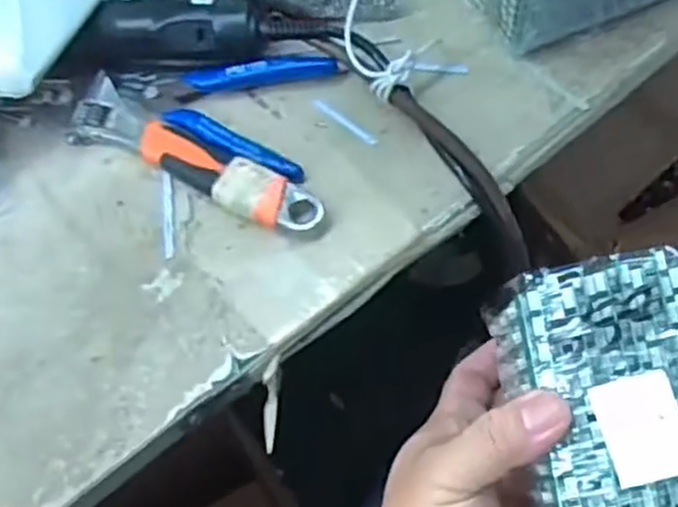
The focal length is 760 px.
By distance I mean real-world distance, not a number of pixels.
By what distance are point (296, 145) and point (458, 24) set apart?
13.3 centimetres

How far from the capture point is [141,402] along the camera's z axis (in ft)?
1.210

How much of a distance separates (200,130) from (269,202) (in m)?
0.068

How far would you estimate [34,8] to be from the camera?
0.400 m

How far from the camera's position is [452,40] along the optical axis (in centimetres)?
46.5

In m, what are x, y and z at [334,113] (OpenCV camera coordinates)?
(-0.003, -0.081, 0.442)

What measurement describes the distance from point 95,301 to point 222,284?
2.63 inches

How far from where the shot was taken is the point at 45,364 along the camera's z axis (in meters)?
0.385

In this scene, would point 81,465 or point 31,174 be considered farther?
point 31,174

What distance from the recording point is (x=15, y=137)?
0.454 m

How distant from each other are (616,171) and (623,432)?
713mm

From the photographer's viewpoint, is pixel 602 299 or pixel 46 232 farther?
pixel 46 232

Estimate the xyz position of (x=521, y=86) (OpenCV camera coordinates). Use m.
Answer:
(0.107, -0.098, 0.441)

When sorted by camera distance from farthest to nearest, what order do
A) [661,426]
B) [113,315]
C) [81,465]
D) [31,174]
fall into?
[31,174] → [113,315] → [81,465] → [661,426]

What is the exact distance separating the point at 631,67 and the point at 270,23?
0.701ft

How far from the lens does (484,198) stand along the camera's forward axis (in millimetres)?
408

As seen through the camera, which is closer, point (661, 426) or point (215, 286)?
point (661, 426)

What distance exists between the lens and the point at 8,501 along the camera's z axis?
1.152 feet

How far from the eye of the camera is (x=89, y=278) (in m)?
0.406

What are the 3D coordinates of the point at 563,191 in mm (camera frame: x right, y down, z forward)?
(280, -78, 935)

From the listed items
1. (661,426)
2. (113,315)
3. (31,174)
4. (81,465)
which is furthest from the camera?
(31,174)

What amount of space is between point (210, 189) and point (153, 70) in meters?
0.102

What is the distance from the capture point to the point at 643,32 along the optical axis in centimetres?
45.1
